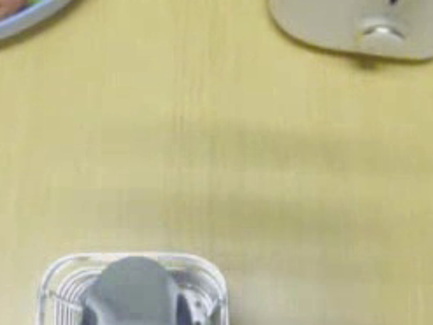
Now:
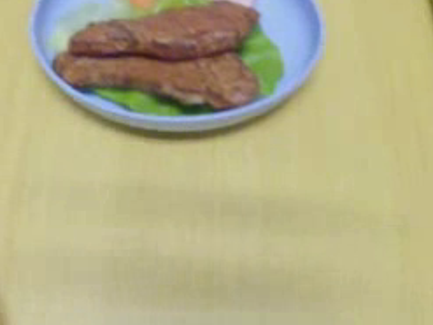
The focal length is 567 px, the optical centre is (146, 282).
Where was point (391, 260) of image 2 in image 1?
[157, 150]
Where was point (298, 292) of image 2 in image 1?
[54, 185]
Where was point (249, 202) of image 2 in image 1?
[18, 106]
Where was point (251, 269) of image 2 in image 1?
[11, 166]
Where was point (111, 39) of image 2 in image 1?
out of view
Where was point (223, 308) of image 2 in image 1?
out of view
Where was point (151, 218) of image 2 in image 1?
out of view
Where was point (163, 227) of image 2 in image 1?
out of view
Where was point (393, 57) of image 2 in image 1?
out of view
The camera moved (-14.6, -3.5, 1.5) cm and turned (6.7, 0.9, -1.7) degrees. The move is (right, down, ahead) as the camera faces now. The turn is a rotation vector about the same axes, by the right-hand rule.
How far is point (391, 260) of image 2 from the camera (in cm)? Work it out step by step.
Same point in image 1: (157, 150)
Lens distortion: too large to triangulate
Depth: about 32.3 cm
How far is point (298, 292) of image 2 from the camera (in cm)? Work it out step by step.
Same point in image 1: (54, 185)
Lens distortion: too large to triangulate
Depth: about 32.0 cm
